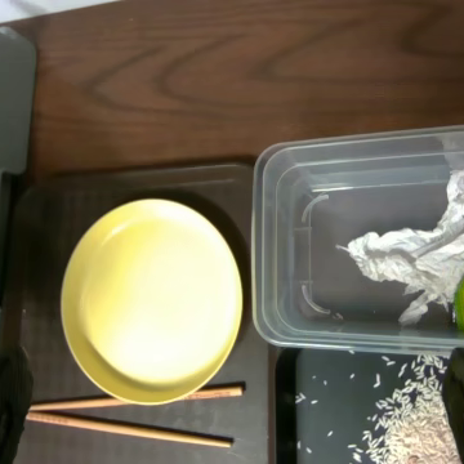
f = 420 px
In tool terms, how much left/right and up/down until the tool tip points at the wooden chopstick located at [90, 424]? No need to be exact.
14cm to the left and 27cm down should do it.
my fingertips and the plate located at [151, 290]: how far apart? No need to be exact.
Estimated at 32cm.
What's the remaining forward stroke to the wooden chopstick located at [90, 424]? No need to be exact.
21cm in the pointing direction.
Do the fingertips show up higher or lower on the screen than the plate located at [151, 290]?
The fingertips are lower in the picture.
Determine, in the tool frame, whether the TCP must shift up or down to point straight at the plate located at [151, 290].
In the end effector's frame, pointing straight at the plate located at [151, 290] requires the gripper to move down.
